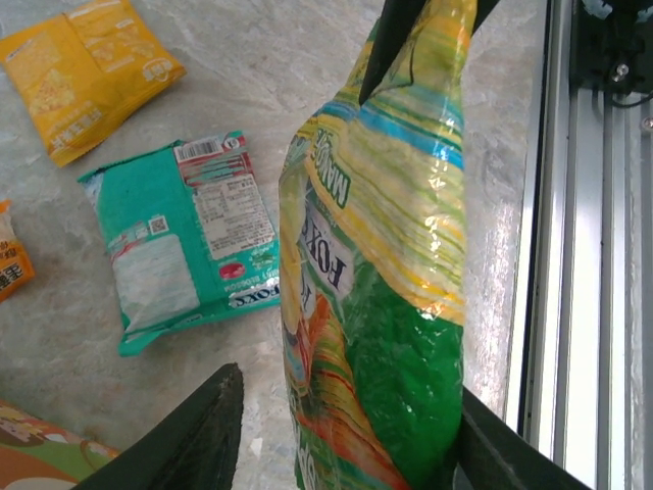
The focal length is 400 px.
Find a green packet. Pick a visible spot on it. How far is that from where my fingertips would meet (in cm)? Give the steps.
Where the fingertips would meet: at (330, 384), depth ≈ 9.6 cm
Green packet: at (191, 240), depth ≈ 28.9 cm
Ahead = object depth − fingertip depth = 28.9 − 9.6 = 19.3 cm
Right of the fingertips ≈ -9.8 cm
Down from the fingertips ≈ -3.8 cm
Total distance = √(ahead² + right² + down²) = √(19.3² + (-9.8)² + (-3.8)²) = 22.0 cm
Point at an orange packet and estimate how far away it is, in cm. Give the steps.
Pixel: (83, 68)
Edge pixels: (26, 106), (155, 37)
Apparent size = √((155 − 26)² + (106 − 37)²) = 146 px
Real size ≈ 12.4 cm
Distance = focal length × real size / apparent size = 400 × 12.4 / 146 = 34.0 cm
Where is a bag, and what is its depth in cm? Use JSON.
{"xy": [372, 196], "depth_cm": 7.2}
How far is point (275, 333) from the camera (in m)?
0.296
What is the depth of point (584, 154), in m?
0.331
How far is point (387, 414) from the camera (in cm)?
6.8
